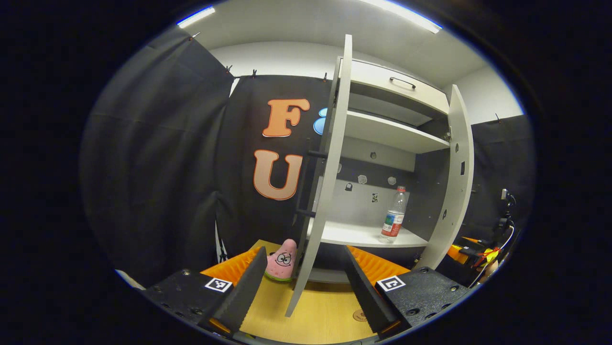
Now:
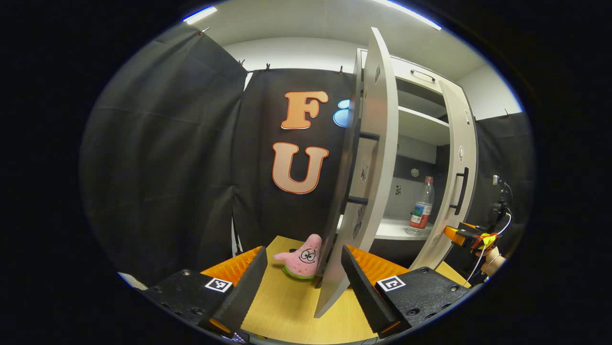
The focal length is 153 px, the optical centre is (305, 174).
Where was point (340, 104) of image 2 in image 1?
[321, 112]
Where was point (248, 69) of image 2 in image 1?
[235, 75]
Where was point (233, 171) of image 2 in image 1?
[216, 176]
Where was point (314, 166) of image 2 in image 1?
[293, 174]
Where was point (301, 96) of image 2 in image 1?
[284, 103]
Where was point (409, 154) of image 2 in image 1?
[387, 162]
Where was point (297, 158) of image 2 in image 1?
[277, 166]
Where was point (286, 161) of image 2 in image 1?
[267, 168]
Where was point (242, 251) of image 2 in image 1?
[226, 254]
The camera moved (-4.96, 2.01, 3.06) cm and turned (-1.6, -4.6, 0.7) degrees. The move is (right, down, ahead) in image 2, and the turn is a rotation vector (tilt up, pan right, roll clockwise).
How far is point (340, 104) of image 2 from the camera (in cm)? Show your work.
In image 1: (321, 112)
Lens distortion: too large to triangulate
Depth ≈ 79.0 cm
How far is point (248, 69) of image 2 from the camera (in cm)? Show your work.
In image 1: (235, 75)
Lens distortion: too large to triangulate
Depth ≈ 90.5 cm
